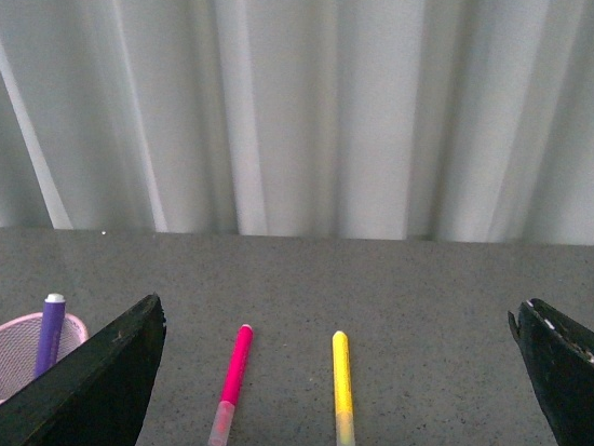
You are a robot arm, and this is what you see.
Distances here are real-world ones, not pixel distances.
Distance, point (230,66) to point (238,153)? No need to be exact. 12 centimetres.
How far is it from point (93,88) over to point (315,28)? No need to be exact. 32 centimetres.
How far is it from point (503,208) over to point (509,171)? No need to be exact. 6 centimetres.
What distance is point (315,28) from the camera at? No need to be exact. 51 centimetres.
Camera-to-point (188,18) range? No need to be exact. 53 centimetres.
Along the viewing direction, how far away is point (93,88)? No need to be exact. 59 centimetres.
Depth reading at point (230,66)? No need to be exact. 53 centimetres.
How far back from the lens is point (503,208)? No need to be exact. 61 centimetres.
